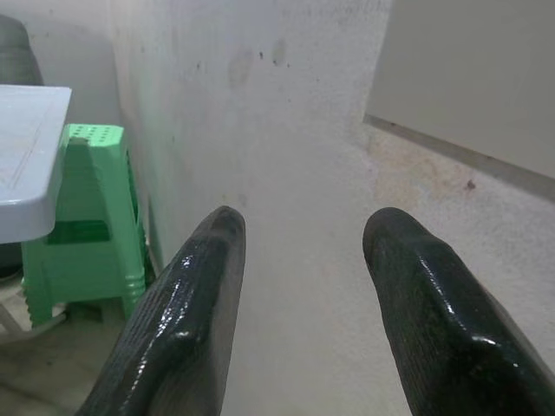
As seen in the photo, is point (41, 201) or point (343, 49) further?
point (41, 201)

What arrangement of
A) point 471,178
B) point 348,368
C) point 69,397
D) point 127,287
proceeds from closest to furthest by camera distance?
point 471,178 < point 348,368 < point 69,397 < point 127,287

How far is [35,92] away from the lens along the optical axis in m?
0.874

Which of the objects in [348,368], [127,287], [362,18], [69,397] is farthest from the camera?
[127,287]

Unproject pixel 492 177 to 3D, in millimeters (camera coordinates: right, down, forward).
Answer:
(112, -14, 181)

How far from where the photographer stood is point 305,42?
309mm

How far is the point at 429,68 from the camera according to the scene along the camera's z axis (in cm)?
20.4

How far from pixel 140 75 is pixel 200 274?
1.163 meters

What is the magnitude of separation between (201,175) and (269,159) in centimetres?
28.3

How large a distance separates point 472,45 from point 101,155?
2.996ft

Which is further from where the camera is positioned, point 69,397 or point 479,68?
point 69,397

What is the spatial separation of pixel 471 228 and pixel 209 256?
175mm

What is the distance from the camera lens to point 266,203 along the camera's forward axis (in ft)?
1.365

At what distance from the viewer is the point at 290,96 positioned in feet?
1.120

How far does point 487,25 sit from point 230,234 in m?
0.176

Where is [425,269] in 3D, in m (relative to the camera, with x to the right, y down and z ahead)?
(0.029, 0.013, 0.068)

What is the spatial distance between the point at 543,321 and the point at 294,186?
22.9 centimetres

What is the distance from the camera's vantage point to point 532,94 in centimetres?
15.9

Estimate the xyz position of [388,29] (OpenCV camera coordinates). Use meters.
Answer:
(0.073, -0.114, 0.226)

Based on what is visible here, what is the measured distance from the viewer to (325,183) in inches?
12.14

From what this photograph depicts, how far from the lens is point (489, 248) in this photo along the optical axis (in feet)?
0.614

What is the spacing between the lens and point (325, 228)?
0.316 meters
